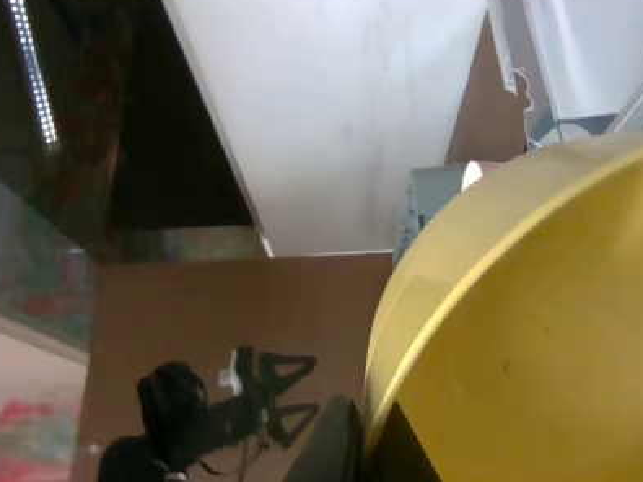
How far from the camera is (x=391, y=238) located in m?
1.232

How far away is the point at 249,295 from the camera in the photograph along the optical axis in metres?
1.194

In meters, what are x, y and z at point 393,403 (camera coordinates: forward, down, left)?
(0.078, 0.024, -0.011)

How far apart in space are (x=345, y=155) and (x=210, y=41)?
0.320 meters

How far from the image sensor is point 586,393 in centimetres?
14.6

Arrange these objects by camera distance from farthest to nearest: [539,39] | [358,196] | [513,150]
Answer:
[358,196], [513,150], [539,39]

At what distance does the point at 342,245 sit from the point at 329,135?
452 mm

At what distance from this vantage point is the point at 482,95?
0.659 m

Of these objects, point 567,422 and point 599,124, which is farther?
point 599,124

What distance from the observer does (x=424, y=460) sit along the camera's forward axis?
69mm

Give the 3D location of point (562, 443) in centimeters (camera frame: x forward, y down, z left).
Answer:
(14.8, 5.8, -6.9)

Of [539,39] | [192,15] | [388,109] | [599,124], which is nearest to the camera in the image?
[599,124]

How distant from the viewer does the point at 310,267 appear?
1.236 meters

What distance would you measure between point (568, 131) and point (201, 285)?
1059 millimetres

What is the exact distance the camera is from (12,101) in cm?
137.1

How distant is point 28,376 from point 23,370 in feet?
0.065

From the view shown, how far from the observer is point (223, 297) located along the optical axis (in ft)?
3.900

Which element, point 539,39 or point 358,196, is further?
point 358,196

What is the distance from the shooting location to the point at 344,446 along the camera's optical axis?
0.238 feet

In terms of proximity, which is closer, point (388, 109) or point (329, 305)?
point (388, 109)

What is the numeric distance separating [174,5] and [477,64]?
0.380 m

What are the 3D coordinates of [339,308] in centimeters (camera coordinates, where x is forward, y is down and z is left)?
(119.8, 15.2, -4.3)

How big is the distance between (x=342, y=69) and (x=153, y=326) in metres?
0.714
